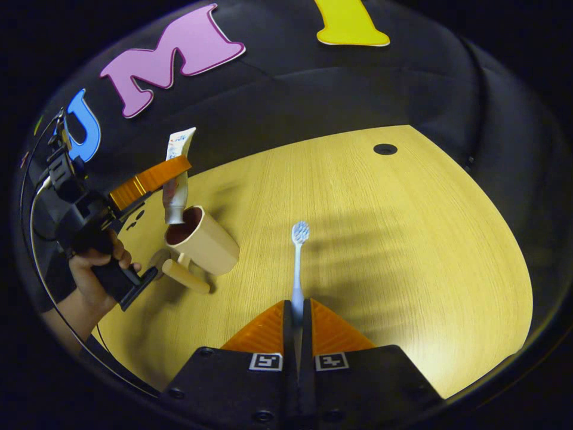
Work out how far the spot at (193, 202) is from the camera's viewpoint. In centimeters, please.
About 48.1 cm

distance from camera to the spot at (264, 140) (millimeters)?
About 481 mm

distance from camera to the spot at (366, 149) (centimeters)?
About 38.4 cm

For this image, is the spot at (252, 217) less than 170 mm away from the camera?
No

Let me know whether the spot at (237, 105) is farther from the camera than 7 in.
Yes

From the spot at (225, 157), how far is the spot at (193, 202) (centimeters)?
About 17.7 cm

